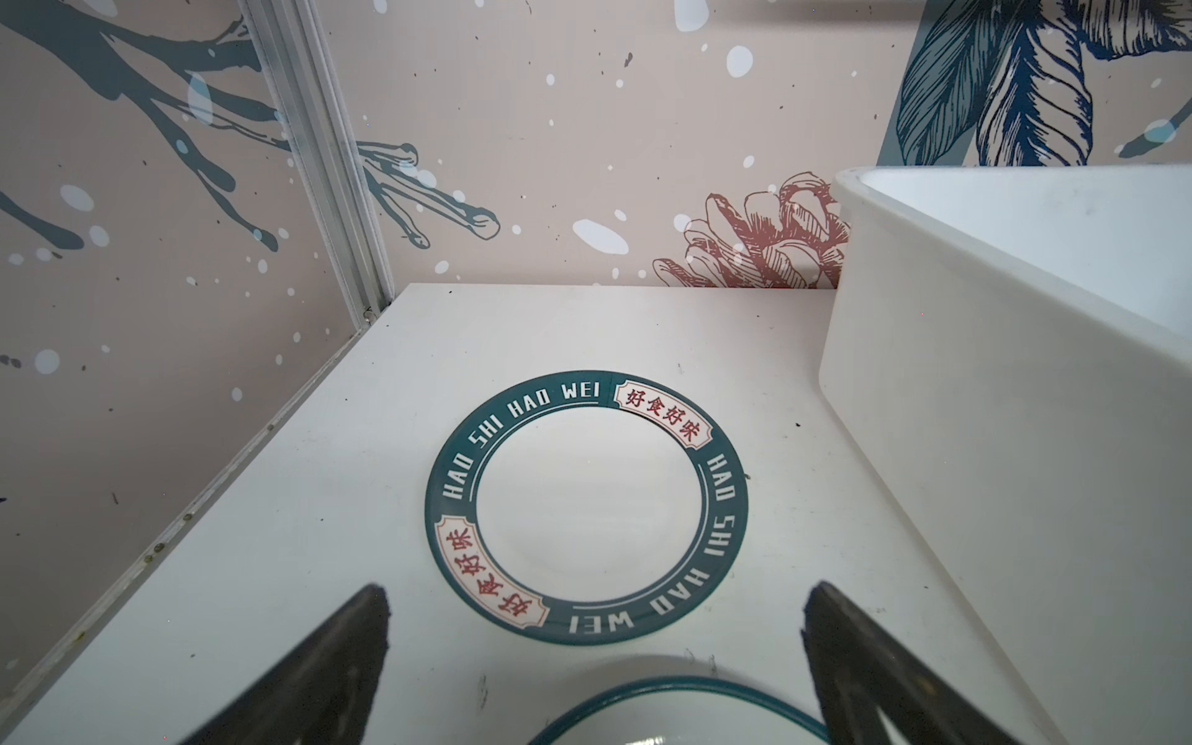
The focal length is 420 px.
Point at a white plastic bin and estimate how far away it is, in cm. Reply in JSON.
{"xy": [1007, 365], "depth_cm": 15.5}
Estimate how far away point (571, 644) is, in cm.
18.1
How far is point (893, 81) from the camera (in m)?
0.388
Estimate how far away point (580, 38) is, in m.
0.380
